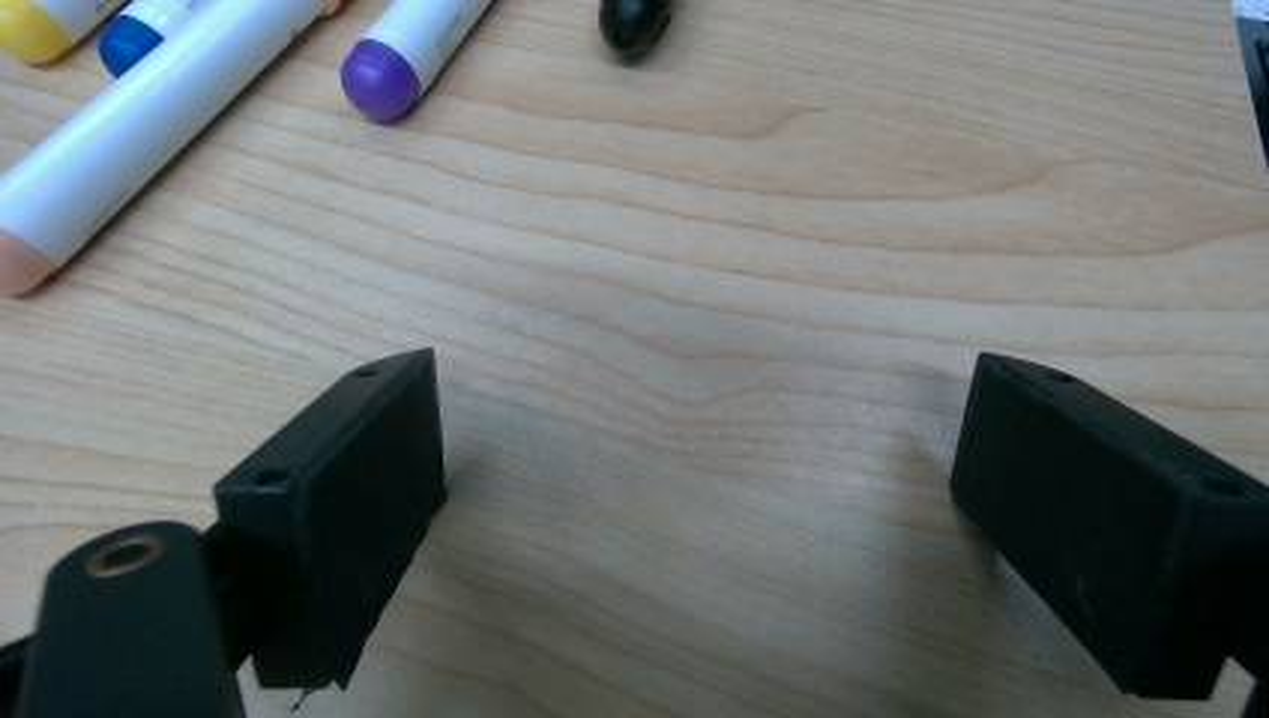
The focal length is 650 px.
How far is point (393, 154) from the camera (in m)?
0.14
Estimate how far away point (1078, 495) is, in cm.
6.9
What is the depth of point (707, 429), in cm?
10.6
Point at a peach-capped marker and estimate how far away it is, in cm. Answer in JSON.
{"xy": [76, 178], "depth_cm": 11.7}
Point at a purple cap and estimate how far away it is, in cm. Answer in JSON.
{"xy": [375, 76], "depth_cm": 12.9}
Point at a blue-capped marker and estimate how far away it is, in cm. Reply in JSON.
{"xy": [148, 34], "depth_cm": 13.4}
